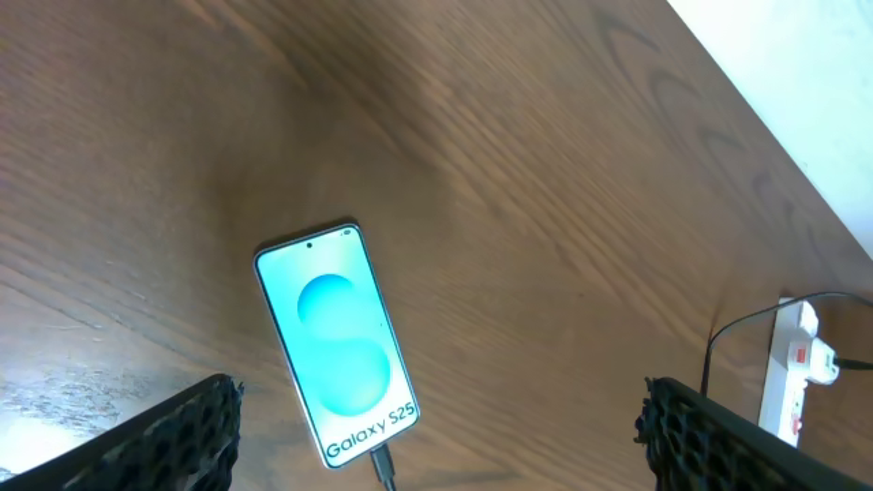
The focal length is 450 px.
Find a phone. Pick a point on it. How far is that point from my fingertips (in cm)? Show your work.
Where the fingertips would meet: pixel (435, 403), depth ≈ 9.5 cm
Phone: pixel (314, 270), depth ≈ 27.8 cm
Ahead = object depth - fingertip depth = 27.8 - 9.5 = 18.3 cm
Right of the fingertips ≈ -7.8 cm
Down from the fingertips ≈ -1.8 cm
Total distance = sqrt(ahead^2 + right^2 + down^2) = sqrt(18.3^2 + (-7.8)^2 + (-1.8)^2) = 20.0 cm
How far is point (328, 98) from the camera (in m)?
0.295
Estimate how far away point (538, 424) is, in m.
0.374
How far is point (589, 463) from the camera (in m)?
0.403
